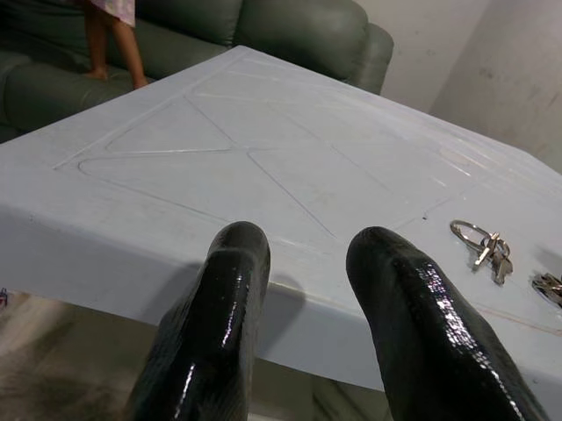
**Could you estimate how far the surface at (391, 283) is from the camera?**
Around 7.6 cm.

**How far does the surface at (176, 268) lie from the point of view of this shot?**
Around 13.6 cm.

**Tell me how far into the scene the surface at (171, 207) sits, measured from the camera.**
Around 16.2 cm.

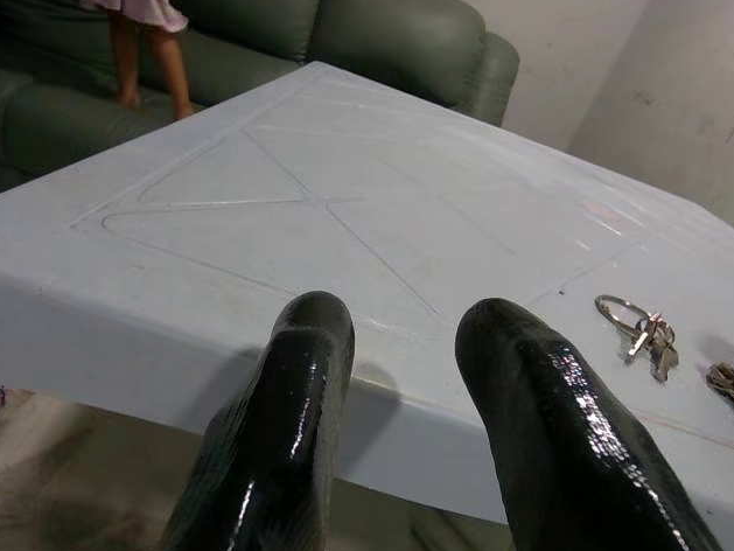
**Could you estimate how far the surface at (91, 262) is from the camera?**
Around 14.3 cm.

**How far does the surface at (91, 238) lie from the point of view of this shot?**
Around 15.3 cm.

**Tell me how far into the scene the surface at (424, 378) sits, measured from the camera.**
Around 15.3 cm.

